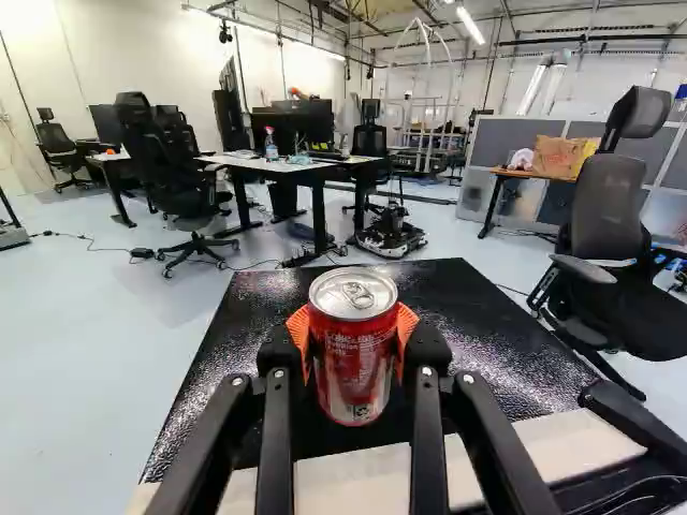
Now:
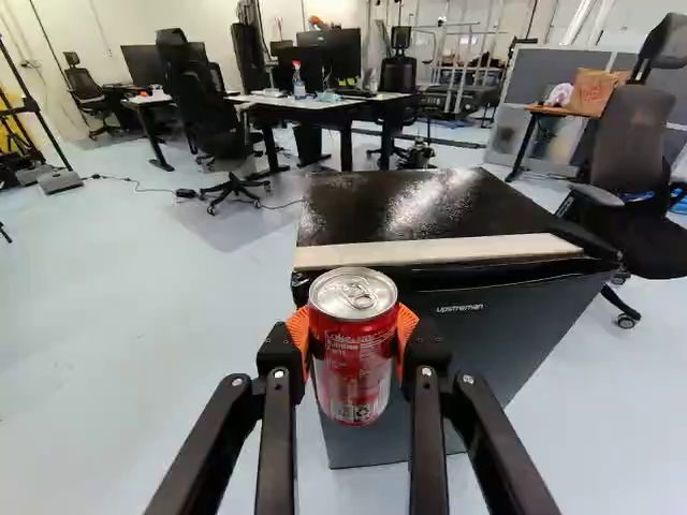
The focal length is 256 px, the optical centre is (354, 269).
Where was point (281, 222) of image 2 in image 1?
hidden
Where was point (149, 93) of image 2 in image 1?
[116, 151]
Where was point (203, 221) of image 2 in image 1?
[157, 285]
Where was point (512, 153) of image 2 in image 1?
[482, 210]
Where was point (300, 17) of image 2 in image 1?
[281, 87]
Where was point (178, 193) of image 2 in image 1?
[134, 253]
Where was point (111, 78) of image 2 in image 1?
[87, 133]
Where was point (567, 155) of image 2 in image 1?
[533, 212]
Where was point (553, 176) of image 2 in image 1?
[523, 232]
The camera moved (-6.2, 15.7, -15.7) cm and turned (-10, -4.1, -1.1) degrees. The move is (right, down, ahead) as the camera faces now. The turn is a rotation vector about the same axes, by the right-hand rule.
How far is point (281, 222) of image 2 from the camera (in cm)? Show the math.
Match in image 1: hidden, so can't triangulate
Estimated depth ≈ 206.5 cm
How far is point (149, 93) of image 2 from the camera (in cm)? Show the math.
Match in image 1: (116, 151)
Lens distortion: too large to triangulate
Estimated depth ≈ 249.7 cm
